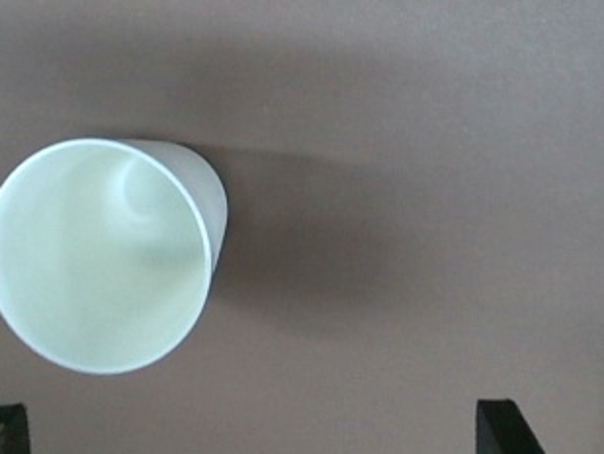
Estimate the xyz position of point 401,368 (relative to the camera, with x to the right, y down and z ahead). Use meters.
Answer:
(0.041, 0.058, 0.322)

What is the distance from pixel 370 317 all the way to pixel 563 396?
0.09 meters

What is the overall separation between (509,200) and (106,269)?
0.16m

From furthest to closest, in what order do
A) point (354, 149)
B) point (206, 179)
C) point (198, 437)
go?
point (198, 437) > point (354, 149) > point (206, 179)

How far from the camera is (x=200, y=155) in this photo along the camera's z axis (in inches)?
12.25

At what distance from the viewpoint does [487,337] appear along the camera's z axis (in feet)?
1.03

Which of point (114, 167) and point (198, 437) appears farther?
point (198, 437)

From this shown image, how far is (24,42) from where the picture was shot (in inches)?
12.08

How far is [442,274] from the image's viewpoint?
0.31 meters

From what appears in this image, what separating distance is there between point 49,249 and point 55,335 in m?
0.04

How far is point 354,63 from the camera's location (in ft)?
0.97

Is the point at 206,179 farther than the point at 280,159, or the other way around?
the point at 280,159

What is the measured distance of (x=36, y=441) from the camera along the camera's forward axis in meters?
0.35

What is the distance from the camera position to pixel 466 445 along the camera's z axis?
0.33m

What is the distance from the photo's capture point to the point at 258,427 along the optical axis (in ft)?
1.09

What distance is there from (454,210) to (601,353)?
0.08 metres

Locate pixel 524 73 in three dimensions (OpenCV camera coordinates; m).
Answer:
(0.087, -0.060, 0.290)

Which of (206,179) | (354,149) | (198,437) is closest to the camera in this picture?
(206,179)

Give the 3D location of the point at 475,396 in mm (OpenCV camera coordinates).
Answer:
(72, 69, 321)

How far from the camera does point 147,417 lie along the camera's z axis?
338mm

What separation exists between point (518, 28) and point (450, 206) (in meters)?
0.07

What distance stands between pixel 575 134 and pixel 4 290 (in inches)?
8.54

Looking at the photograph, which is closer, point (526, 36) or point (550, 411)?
point (526, 36)
